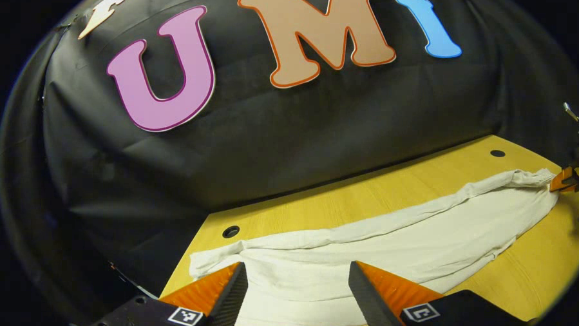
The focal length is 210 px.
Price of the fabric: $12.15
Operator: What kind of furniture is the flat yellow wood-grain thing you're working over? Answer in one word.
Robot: Table
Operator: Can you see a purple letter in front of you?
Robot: Yes, a purple U.
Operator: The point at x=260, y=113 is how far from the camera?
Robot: about 17 inches
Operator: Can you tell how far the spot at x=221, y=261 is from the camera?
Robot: about 16 inches
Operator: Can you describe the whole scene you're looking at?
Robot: A long piece of white fabric is stretched across a yellowish wooden surface, with my two gripper fingers in front of it and another orange and black gripper at the far right. Behind it hangs a black backdrop decorated with large colorful letters.
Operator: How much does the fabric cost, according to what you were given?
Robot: The fabric costs $12.15.
